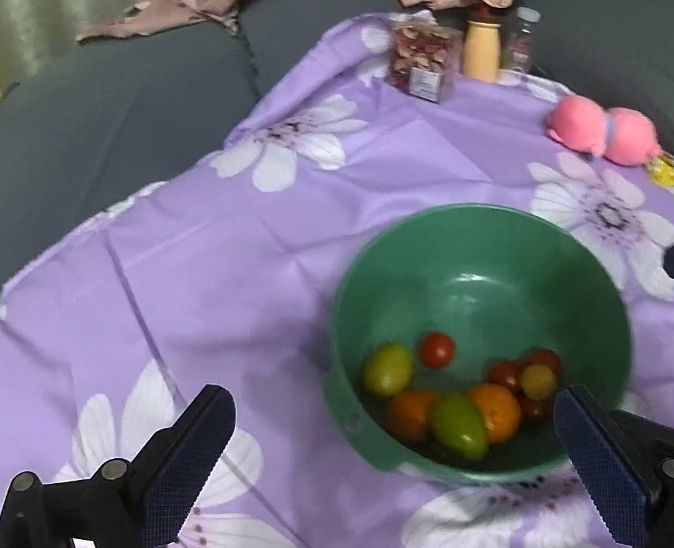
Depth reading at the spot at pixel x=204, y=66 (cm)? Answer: 46.6 cm
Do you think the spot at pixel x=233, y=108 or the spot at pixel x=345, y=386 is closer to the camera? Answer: The spot at pixel x=345, y=386
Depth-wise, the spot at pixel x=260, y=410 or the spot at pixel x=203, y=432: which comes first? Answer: The spot at pixel x=203, y=432
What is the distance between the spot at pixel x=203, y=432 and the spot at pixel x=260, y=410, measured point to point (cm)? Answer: 17.6 cm
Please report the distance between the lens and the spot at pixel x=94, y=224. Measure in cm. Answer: 45.6 cm
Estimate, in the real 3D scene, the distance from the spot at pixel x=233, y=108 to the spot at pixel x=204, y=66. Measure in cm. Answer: 8.1 cm
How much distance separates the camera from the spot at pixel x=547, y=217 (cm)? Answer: 36.7 cm
